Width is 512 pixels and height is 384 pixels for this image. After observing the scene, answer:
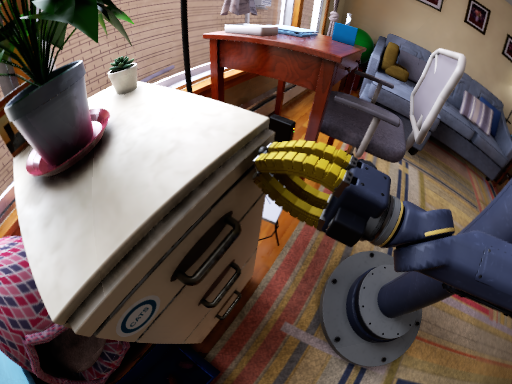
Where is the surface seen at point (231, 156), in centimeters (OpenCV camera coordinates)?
(-3.0, -4.4, 25.3)

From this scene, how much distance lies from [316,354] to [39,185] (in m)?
0.92

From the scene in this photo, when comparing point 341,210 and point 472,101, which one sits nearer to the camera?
point 341,210

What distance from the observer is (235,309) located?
719 mm

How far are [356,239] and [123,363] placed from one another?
77.8cm

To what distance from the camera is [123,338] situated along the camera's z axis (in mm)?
168

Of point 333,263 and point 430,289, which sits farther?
point 333,263

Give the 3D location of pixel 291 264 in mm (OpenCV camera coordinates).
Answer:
(153, 311, 851)

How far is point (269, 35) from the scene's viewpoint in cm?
59.6

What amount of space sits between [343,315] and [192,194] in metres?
0.78

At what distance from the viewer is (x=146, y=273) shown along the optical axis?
0.17 m

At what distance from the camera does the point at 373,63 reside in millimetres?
1665

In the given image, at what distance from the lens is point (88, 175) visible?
0.20 m

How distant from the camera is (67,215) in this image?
160 mm

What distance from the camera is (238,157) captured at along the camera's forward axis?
25.3 cm

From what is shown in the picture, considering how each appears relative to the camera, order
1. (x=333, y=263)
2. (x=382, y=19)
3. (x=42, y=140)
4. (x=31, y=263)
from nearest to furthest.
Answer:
(x=31, y=263) → (x=42, y=140) → (x=333, y=263) → (x=382, y=19)

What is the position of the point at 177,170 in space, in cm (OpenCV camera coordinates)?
(-8.4, -2.3, 21.1)

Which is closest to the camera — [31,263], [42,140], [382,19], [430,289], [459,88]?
[31,263]

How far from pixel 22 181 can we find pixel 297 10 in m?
1.92

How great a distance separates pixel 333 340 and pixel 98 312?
78.4cm

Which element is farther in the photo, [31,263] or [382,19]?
[382,19]

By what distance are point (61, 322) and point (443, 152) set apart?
9.327ft

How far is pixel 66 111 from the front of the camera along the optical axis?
6.74 inches
